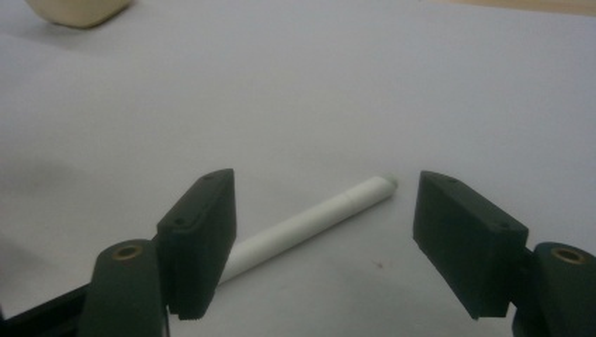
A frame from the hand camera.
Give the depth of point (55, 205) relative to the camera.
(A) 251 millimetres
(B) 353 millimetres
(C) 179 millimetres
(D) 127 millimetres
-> (C)
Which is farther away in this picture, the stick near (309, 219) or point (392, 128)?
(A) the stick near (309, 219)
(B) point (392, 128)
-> (B)
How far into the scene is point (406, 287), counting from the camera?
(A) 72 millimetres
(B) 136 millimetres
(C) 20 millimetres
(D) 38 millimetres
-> (B)
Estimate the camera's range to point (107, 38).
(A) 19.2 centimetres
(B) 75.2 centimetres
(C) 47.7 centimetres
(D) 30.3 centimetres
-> (D)
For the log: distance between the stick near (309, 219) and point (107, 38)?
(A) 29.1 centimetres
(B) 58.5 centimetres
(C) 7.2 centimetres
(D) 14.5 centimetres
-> (A)
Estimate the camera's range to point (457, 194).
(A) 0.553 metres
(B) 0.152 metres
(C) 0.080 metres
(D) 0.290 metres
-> (C)
